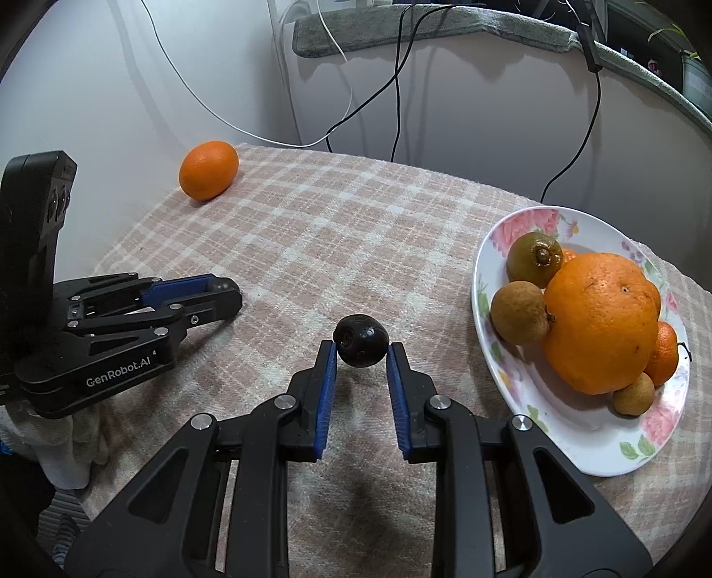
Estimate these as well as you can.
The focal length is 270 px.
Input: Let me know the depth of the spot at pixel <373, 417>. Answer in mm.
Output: 120mm.
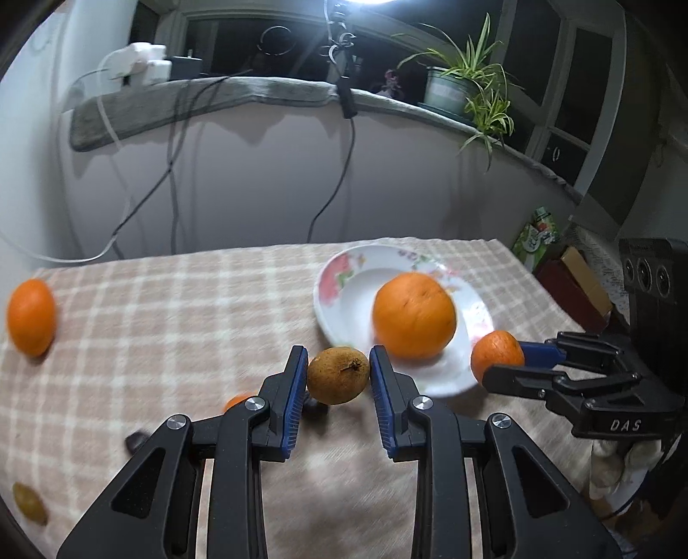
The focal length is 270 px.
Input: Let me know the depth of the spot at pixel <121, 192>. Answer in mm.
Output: 299mm.
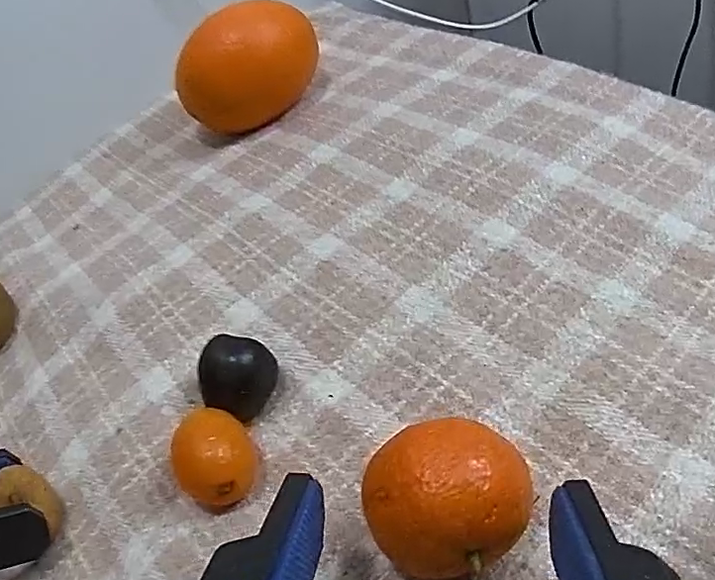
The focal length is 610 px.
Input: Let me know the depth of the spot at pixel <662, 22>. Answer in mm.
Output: 364mm.
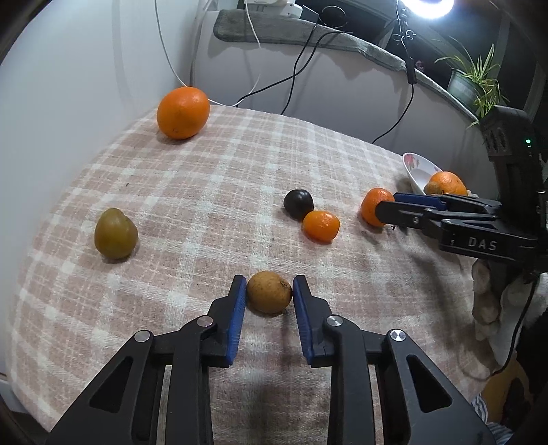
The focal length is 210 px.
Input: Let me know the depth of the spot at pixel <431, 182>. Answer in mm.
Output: 197mm.
